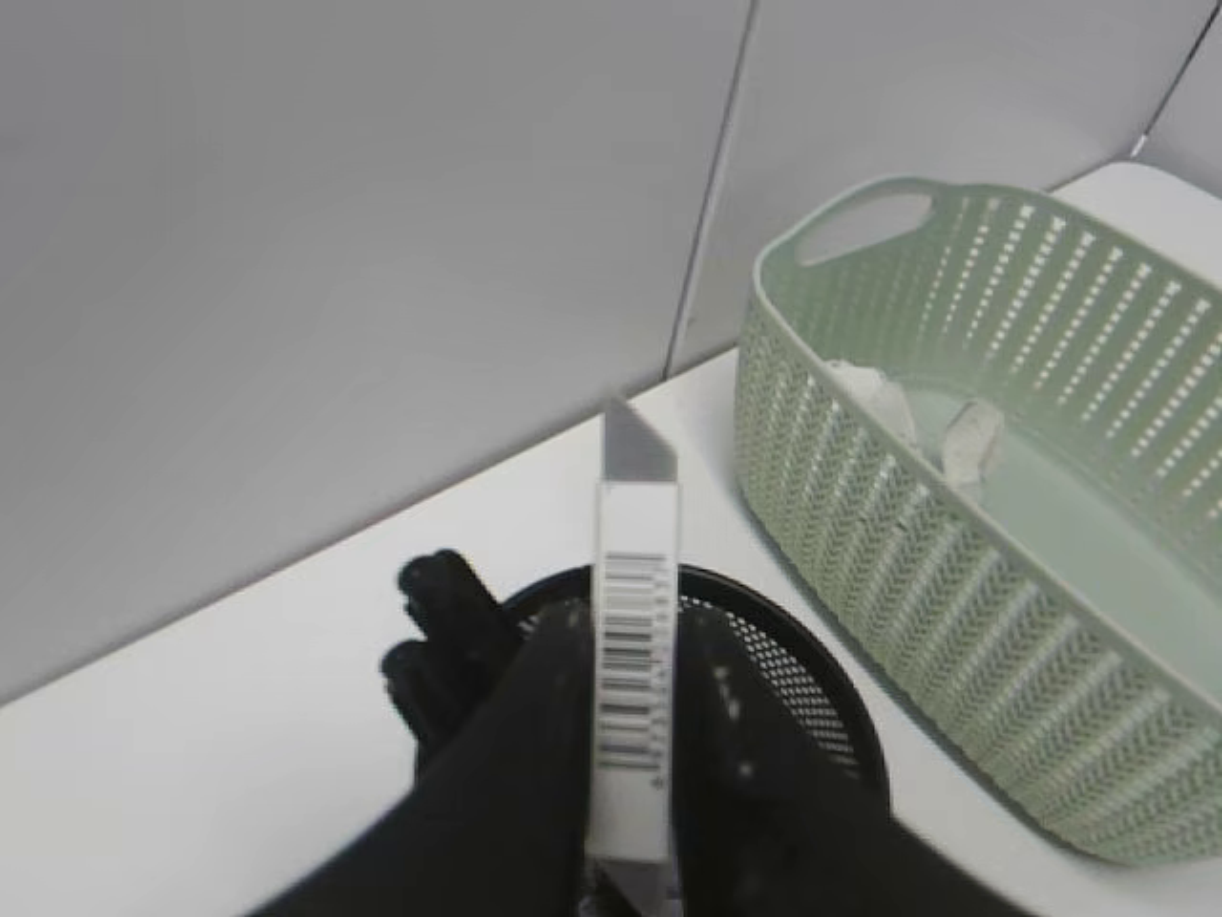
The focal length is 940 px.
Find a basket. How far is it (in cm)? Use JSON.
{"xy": [1045, 619], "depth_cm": 22.0}
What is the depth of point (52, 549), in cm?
23.5
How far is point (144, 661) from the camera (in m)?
0.267
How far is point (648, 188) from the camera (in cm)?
30.7
